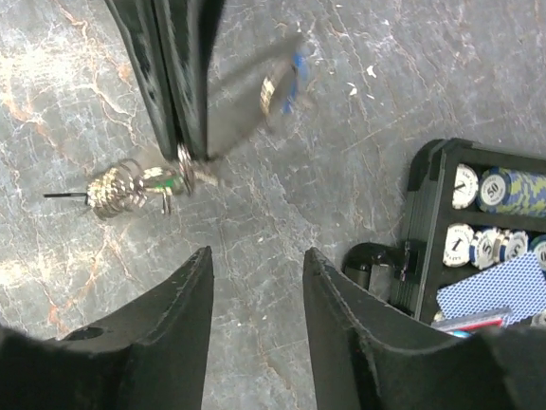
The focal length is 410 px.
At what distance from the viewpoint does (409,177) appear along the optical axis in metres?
0.375

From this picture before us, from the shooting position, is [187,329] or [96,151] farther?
[96,151]

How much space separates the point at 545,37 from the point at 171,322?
1.588ft

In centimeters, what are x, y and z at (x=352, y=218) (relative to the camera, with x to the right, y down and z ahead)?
(7.4, 1.3, 38.7)

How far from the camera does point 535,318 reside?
1.238ft

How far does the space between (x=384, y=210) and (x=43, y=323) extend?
1.041ft

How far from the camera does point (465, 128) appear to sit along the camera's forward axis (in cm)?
40.5

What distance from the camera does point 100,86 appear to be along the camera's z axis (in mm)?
325

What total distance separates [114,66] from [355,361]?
326 mm

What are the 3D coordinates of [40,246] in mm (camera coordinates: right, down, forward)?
(-189, 34, 326)

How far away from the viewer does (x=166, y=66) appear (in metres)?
0.107

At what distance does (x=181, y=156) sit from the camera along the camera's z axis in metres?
0.124

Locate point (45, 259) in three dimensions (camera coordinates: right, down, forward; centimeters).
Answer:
(-18.6, 4.5, 32.8)

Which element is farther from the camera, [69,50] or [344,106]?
[344,106]

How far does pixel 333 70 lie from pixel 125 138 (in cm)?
18.9

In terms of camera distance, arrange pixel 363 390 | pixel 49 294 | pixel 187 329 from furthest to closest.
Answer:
pixel 49 294 > pixel 187 329 > pixel 363 390

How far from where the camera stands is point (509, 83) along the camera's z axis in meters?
0.412

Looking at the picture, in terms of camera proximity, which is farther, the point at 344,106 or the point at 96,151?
the point at 344,106

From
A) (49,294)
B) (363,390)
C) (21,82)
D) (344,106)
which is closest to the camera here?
(363,390)

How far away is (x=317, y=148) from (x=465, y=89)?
0.162 meters

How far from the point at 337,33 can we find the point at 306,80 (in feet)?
0.165

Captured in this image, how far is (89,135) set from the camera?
1.071 ft

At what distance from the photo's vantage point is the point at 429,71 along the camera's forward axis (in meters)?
0.390
